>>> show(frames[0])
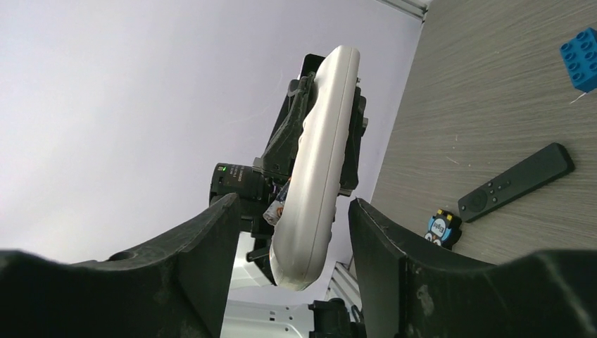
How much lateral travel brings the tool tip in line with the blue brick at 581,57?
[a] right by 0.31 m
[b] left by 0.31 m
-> a
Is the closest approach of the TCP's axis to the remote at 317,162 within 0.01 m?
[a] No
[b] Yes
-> a
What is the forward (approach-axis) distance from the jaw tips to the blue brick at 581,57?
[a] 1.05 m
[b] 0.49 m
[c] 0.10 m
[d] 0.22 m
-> d
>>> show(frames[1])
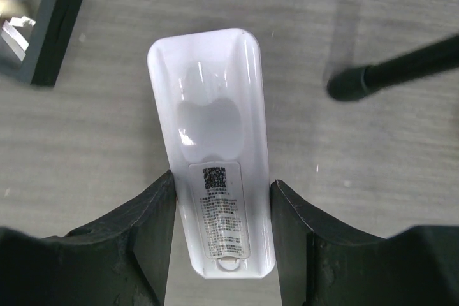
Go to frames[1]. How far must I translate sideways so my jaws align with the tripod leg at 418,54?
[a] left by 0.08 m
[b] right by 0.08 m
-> b
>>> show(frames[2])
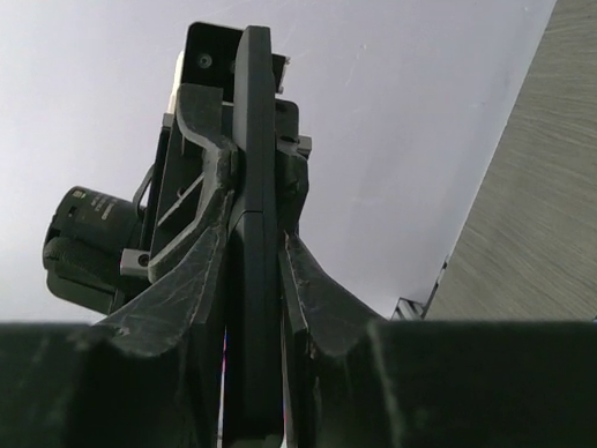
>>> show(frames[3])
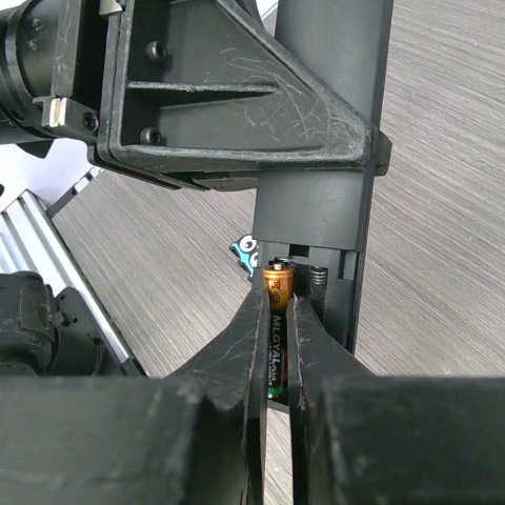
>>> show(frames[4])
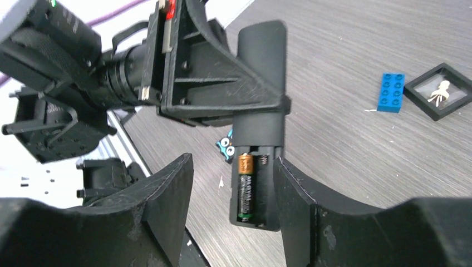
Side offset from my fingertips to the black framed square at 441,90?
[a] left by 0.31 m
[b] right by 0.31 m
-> b
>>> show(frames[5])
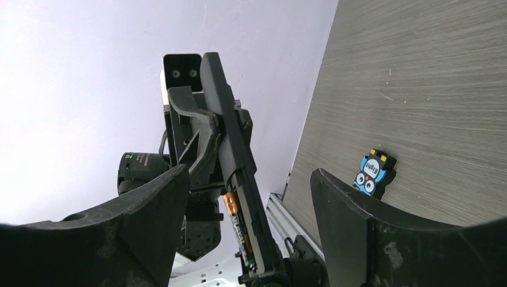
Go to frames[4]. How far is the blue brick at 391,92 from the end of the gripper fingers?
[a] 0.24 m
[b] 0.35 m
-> b
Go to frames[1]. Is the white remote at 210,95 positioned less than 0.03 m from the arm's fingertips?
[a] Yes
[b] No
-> b
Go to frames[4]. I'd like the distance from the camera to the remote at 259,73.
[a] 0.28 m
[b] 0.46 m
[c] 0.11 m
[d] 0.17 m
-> d
